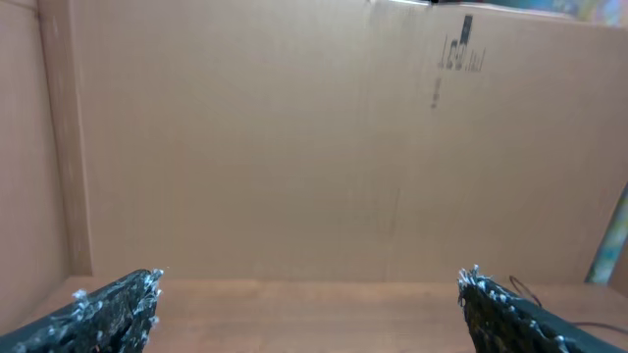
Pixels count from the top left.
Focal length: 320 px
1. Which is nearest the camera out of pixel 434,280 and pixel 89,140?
pixel 89,140
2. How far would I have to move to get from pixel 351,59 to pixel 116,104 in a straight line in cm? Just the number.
56.4
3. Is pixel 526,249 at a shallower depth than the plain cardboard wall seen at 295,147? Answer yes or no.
No.
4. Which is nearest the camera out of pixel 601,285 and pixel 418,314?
pixel 418,314
